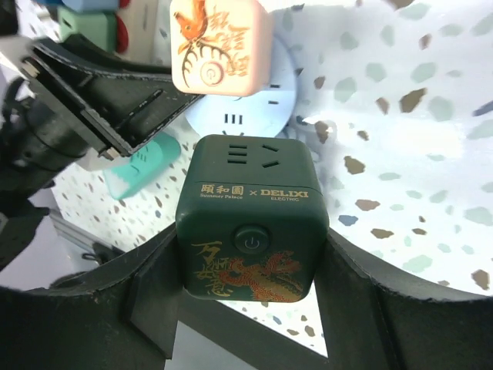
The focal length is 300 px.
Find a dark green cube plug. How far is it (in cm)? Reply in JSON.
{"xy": [252, 217], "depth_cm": 10.8}
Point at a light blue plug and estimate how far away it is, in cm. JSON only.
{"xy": [125, 180], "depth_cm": 40.5}
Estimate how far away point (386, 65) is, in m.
0.218
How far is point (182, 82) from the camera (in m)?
0.192
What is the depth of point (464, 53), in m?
0.191
